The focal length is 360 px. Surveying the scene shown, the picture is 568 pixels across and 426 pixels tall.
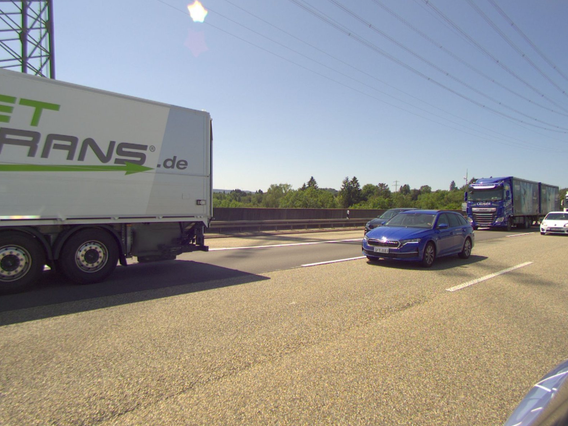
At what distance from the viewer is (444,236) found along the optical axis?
1010 cm

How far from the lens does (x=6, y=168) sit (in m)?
5.59

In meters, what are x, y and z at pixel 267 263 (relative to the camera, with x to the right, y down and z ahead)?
(-0.45, 1.30, 9.60)

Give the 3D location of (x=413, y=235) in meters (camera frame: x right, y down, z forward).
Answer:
(3.28, 0.55, 9.44)

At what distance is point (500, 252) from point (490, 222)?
1610 centimetres

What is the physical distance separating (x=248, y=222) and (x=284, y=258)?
8.86 m

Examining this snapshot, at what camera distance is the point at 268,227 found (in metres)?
21.9

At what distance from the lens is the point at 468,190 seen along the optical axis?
2867cm

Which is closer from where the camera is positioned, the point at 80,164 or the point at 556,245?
the point at 80,164

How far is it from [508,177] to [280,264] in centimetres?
2512

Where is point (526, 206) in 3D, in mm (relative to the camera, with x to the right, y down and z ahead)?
(19193, -528, 30117)

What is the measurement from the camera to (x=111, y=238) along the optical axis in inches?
342

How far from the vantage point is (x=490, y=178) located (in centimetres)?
2783

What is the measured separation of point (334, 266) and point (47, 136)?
6852 millimetres

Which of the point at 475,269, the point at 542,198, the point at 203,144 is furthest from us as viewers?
the point at 542,198

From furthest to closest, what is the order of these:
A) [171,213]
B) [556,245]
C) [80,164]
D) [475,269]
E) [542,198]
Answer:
1. [542,198]
2. [556,245]
3. [475,269]
4. [171,213]
5. [80,164]

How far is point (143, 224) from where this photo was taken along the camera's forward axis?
29.8ft

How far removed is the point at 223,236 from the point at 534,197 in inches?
1105

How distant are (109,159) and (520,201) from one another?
30.9 m

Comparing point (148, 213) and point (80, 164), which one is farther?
point (148, 213)

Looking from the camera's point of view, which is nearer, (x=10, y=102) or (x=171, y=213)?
(x=10, y=102)

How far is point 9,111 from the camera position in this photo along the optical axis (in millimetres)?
5623

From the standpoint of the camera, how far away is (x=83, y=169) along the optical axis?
6.45m
